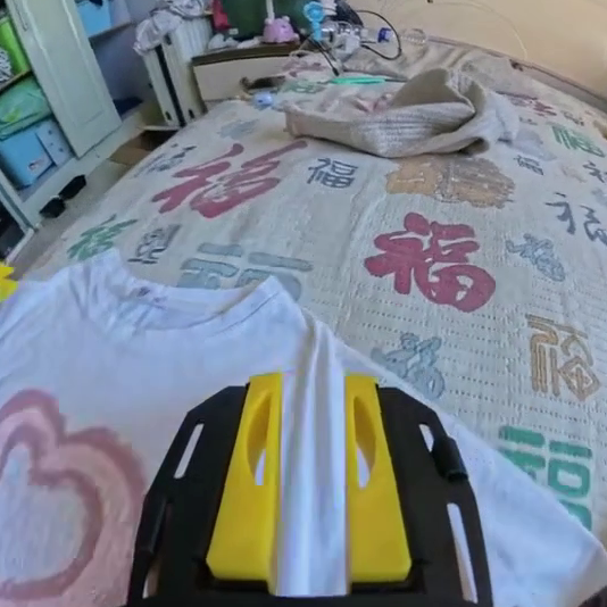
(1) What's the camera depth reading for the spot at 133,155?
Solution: 130.2cm or so.
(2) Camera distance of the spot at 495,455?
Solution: Somewhere near 16.1cm.
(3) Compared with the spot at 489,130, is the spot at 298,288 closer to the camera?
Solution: yes
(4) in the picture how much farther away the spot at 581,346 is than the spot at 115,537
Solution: Around 5.2cm, I think.
